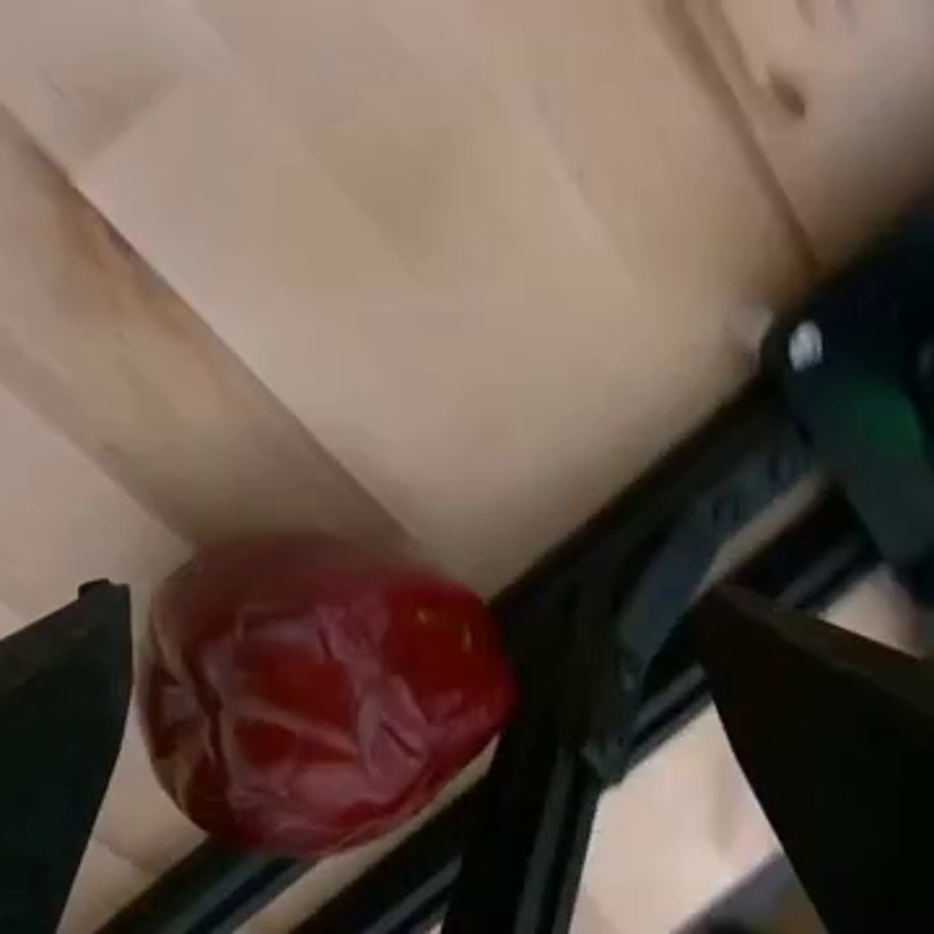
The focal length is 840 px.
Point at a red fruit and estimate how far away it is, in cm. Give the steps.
Pixel: (325, 686)
Edges: (296, 853), (351, 547)
Span in the image = sqrt((351 - 296)^2 + (853 - 547)^2) = 311 px
Real span: about 6.9 cm
Distance from the camera = focal length * real span / span in the image = 840 * 6.9 / 311 = 18.6 cm
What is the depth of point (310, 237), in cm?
20.5
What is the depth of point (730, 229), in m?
0.23
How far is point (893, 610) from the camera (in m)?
0.27
